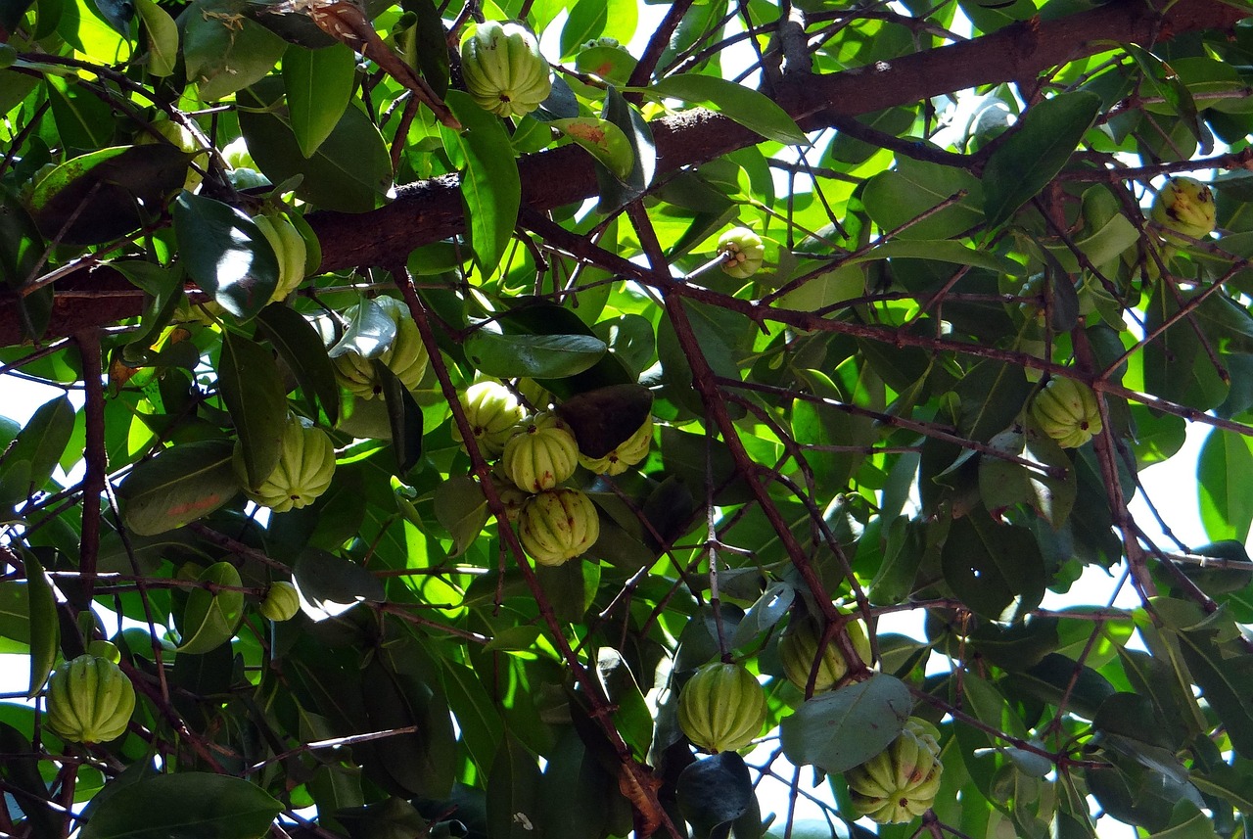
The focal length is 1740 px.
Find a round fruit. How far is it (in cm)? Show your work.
Location: (899, 776)
Edge pixels: (866, 815), (938, 732)
Size in the image = √((938 - 866)² + (815 - 732)²) = 110 px
True size ≈ 5.5 cm
Depth = focal length · true size / size in the image = 1740 · 5.5 / 110 = 87.0 cm
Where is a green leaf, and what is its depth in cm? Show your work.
Location: (486, 179)
Edge pixels: (468, 94), (495, 269)
Size in the image = √((495 - 468)² + (269 - 94)²) = 177 px
True size ≈ 8.7 cm
Depth = focal length · true size / size in the image = 1740 · 8.7 / 177 = 85.5 cm
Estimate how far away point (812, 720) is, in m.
0.797
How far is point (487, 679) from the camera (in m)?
1.026
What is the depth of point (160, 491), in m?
0.891
